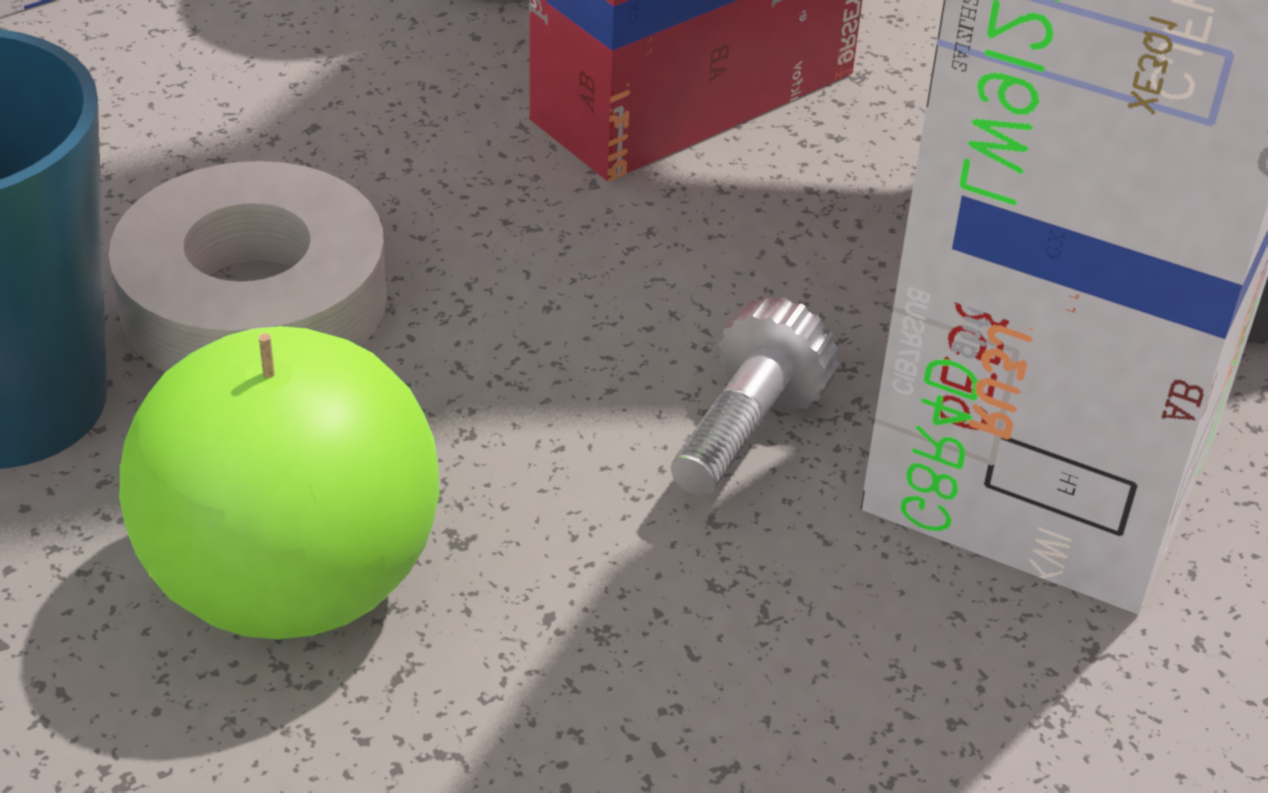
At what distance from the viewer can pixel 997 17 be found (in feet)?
1.238

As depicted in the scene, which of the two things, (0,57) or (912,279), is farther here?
(0,57)

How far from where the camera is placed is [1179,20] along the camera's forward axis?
0.361 meters

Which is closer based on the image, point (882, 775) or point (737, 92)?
point (882, 775)

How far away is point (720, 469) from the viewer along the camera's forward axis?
1.517 feet

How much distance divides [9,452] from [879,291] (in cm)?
22.6

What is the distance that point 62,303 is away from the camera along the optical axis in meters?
0.449

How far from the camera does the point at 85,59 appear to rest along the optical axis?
602 millimetres

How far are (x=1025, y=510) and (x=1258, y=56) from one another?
0.423ft

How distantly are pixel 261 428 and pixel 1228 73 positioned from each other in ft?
0.647

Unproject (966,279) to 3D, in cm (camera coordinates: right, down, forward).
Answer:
(6.9, -2.4, 41.8)

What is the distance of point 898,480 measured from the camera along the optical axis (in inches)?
18.24

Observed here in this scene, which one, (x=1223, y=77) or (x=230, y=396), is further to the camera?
(x=230, y=396)

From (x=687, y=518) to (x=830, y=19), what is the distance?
187mm

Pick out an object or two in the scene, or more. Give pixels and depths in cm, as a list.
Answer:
- bolt (764,377): 48.0 cm

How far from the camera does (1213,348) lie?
400 millimetres

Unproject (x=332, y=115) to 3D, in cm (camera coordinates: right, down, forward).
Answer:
(-8.8, -8.2, 58.6)

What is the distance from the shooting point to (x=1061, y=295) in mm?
410
